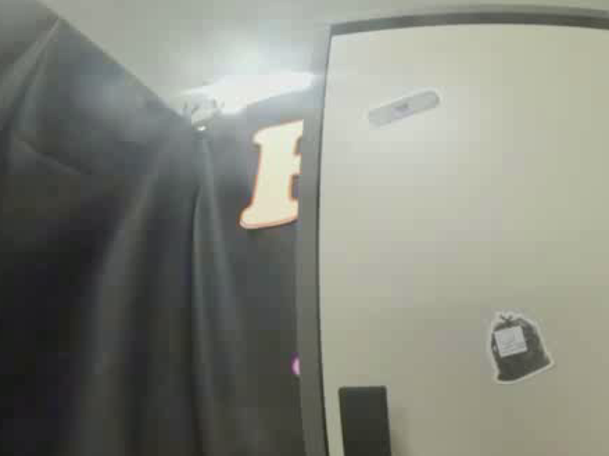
**Question:** Taking depth into account, what's the distance between the spot at pixel column 601, row 175 and the spot at pixel column 153, row 449?
(A) 45 cm
(B) 86 cm
**Answer:** B

**Question:** Report the depth value at the spot at pixel column 404, row 412.
(A) 16 cm
(B) 10 cm
(C) 26 cm
(D) 6 cm
**Answer:** C

**Question:** What's the depth to the spot at pixel column 203, row 441?
(A) 49 cm
(B) 83 cm
(C) 241 cm
(D) 141 cm
**Answer:** B

**Question:** Let me know how far beyond the spot at pixel column 419, row 333 the spot at pixel column 153, row 449 sits along the viewing direction.
(A) 125 cm
(B) 76 cm
(C) 28 cm
(D) 46 cm
**Answer:** D

**Question:** Please report the distance between the lens and the spot at pixel column 264, row 442.
(A) 22 cm
(B) 80 cm
(C) 42 cm
**Answer:** B

**Question:** what's the real distance the spot at pixel column 264, row 442 to the spot at pixel column 404, row 412
(A) 41 cm
(B) 65 cm
(C) 26 cm
**Answer:** B

